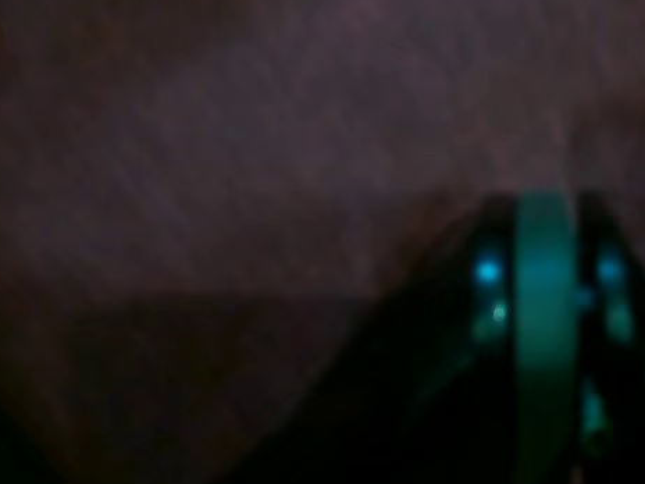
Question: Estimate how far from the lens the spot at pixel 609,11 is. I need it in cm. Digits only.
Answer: 11.5

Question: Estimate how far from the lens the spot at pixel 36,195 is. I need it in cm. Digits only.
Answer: 12.3

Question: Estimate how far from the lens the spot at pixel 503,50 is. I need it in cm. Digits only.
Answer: 11.8

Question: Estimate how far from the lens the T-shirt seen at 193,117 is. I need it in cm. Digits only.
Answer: 12.1

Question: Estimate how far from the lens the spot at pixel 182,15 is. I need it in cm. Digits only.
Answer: 12.0

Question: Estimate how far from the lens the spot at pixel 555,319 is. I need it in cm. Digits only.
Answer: 8.9

